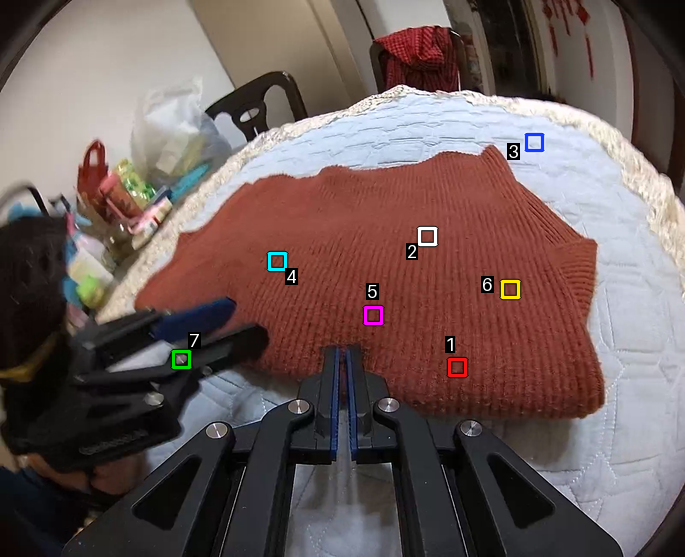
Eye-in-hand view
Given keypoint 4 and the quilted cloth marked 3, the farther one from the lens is the quilted cloth marked 3.
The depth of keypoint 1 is 10cm.
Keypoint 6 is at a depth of 10cm.
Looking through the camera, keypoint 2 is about 14cm away.
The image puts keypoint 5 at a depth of 12cm.
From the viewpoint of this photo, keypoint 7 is 10cm away.
